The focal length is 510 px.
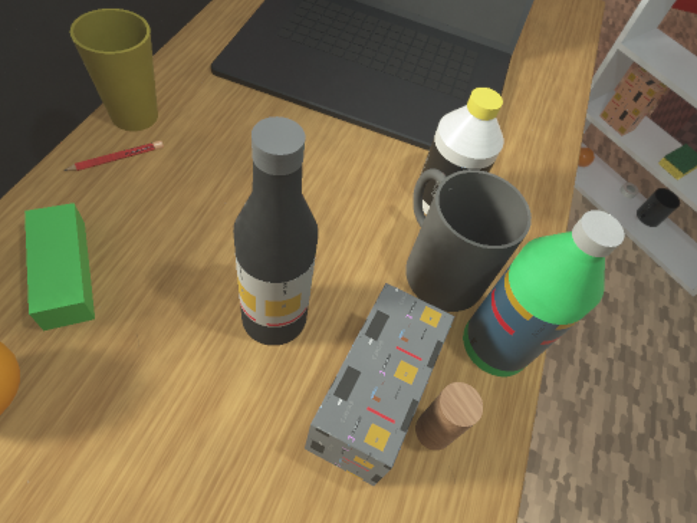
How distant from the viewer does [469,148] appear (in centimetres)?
48.4

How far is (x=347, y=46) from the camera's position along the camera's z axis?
696mm

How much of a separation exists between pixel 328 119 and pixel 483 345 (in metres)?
0.339

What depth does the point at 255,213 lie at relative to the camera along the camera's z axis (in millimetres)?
333

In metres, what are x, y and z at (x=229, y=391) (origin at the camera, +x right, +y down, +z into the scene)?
(-0.101, 0.110, 0.443)

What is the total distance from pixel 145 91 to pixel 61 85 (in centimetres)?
30.1

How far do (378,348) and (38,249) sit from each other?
306 millimetres

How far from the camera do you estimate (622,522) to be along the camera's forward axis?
3.756 feet

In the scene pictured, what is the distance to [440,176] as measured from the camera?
47.2cm

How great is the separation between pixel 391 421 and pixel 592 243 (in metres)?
0.185

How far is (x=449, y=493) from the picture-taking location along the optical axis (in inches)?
16.55

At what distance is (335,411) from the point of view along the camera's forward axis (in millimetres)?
368

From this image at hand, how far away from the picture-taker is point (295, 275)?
0.372m

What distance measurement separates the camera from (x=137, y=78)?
1.718ft

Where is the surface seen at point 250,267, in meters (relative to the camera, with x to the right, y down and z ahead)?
(-0.068, 0.005, 0.364)

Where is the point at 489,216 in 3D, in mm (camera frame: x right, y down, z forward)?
(137, -44, 495)

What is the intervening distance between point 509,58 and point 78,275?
62.6cm
